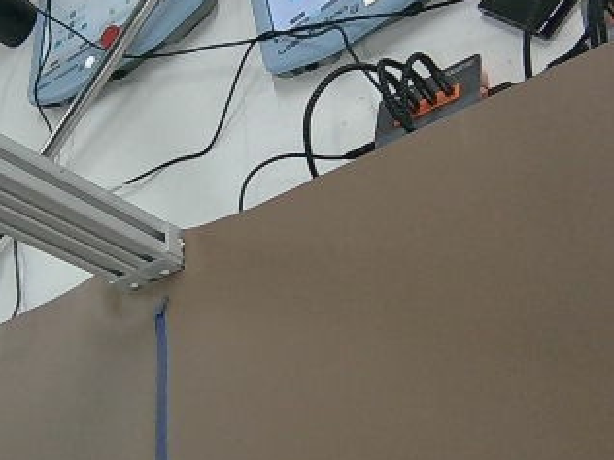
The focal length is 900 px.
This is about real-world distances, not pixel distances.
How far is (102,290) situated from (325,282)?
22.4 centimetres

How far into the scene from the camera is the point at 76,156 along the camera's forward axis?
102.4cm

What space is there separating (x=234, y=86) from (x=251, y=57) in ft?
0.146

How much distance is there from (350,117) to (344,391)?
0.979ft

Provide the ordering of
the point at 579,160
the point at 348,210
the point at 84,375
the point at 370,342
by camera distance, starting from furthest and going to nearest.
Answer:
the point at 84,375 → the point at 348,210 → the point at 370,342 → the point at 579,160

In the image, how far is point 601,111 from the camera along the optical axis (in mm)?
518

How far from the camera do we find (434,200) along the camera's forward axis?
565 mm

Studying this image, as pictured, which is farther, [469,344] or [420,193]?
[420,193]

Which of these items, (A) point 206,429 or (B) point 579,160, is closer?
(B) point 579,160

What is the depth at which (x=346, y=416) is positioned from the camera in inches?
21.53

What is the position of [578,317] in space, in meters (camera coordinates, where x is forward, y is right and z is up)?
(0.483, 0.141, -0.045)

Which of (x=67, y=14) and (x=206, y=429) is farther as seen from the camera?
(x=67, y=14)

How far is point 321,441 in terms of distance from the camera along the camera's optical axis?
550 mm

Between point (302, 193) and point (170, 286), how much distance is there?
12.9 cm

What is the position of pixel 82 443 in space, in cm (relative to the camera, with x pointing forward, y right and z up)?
(67.8, -17.0, -16.2)

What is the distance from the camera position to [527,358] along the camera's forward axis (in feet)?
1.615

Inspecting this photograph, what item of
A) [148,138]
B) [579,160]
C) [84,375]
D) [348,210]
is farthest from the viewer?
[148,138]

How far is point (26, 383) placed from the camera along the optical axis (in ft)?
2.450

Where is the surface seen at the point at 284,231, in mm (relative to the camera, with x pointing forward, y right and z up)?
(631, -16, -1)

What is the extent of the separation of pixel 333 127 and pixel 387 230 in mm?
229

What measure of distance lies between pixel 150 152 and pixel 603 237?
0.560 metres

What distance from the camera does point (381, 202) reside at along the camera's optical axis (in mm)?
589

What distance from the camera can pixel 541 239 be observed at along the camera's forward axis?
0.513 m
